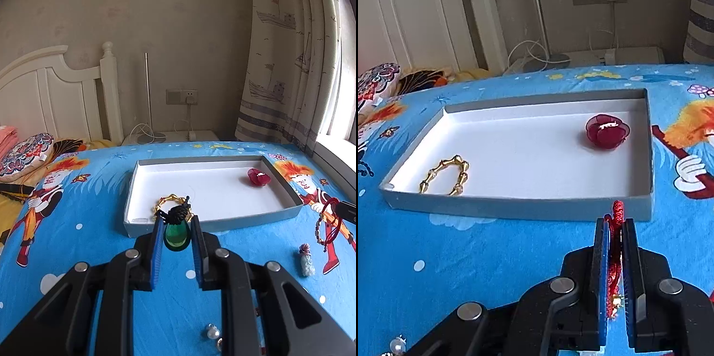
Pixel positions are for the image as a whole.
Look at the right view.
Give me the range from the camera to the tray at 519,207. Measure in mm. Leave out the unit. 250
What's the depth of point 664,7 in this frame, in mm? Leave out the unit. 748
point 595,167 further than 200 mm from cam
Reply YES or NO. YES.
